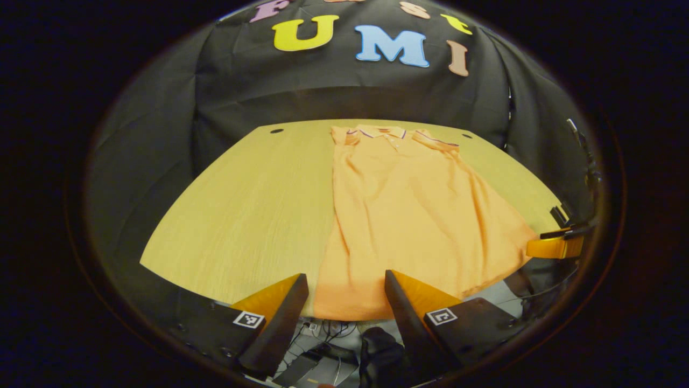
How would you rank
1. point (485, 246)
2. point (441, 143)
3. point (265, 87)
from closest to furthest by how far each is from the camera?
point (485, 246), point (441, 143), point (265, 87)

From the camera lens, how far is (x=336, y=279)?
162 mm

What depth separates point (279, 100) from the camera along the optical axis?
2.241ft

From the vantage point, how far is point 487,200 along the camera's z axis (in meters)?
0.246

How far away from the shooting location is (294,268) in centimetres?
17.2

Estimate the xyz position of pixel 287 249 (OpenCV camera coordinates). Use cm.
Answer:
(-7.2, 7.1, 19.4)

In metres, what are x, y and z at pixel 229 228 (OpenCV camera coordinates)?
(-0.177, 0.053, 0.214)

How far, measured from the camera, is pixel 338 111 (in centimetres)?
75.5

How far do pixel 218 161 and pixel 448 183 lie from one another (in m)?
0.618

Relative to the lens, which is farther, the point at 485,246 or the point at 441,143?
the point at 441,143

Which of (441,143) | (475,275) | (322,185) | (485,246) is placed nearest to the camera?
(475,275)

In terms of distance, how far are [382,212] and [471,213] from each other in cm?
16.1

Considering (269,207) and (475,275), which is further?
(269,207)

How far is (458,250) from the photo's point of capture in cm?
18.4

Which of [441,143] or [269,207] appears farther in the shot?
[441,143]

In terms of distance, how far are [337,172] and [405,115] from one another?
0.686m

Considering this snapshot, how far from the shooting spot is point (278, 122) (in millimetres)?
762

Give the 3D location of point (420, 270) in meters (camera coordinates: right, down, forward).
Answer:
(0.086, 0.094, 0.169)

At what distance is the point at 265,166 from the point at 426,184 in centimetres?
35.4

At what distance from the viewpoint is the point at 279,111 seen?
0.725 metres

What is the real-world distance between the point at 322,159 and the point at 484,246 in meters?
0.375

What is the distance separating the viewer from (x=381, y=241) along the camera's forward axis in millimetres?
205

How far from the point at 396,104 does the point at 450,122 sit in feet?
1.130
